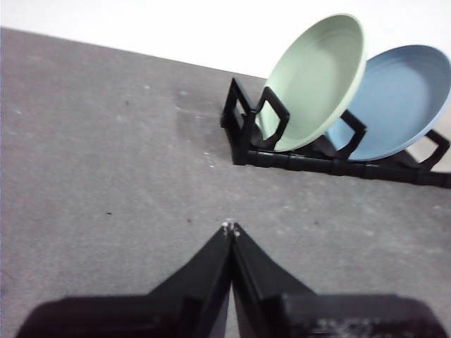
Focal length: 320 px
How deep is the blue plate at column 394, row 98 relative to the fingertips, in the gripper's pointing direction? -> 37.4 cm.
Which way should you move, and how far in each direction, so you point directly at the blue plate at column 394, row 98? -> 24.6 cm right, 0.2 cm up.
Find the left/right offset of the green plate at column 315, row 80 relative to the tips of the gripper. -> 12.2 cm right.
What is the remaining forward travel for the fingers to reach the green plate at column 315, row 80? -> 36.3 cm.
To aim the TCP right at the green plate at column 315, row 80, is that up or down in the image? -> Up.
